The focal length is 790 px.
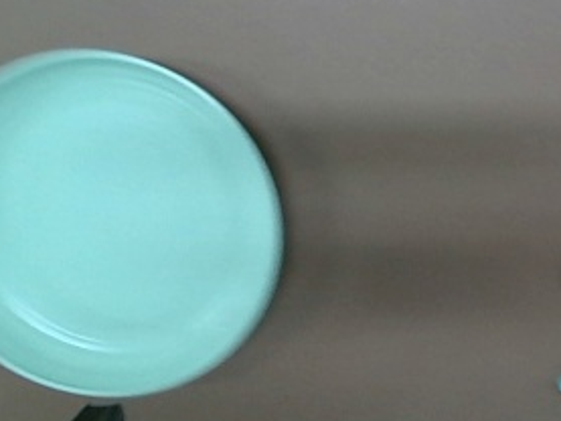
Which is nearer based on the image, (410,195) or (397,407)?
(410,195)

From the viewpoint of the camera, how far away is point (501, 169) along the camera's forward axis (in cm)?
44.0

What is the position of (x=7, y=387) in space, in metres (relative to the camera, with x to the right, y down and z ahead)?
(-0.162, 0.105, 0.520)

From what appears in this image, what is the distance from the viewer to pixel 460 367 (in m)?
0.48

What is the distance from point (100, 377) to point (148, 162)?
0.13m

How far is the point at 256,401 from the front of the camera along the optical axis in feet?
1.64

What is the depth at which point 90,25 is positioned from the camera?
45.1 centimetres

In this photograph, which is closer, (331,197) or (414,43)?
(414,43)

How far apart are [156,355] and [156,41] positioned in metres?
0.18

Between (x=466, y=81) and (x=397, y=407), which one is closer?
(x=466, y=81)

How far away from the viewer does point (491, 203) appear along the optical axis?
1.465ft

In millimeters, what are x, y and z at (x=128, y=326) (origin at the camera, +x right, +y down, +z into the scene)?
(-87, 67, 491)

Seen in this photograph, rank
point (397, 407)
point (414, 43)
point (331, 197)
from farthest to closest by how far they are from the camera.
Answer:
point (397, 407) > point (331, 197) > point (414, 43)

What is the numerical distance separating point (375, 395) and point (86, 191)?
0.689ft

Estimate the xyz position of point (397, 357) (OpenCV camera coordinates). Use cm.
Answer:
(7.2, 8.8, 48.0)

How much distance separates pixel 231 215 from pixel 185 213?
2.7 cm

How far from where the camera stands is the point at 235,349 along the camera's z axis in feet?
1.53

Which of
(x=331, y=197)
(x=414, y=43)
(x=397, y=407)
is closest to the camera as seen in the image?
(x=414, y=43)

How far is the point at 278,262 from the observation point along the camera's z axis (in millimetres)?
473

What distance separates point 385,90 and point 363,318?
0.453 feet

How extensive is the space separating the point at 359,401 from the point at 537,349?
0.11 metres

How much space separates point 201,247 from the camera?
0.47 m

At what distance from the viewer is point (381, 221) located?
1.505ft
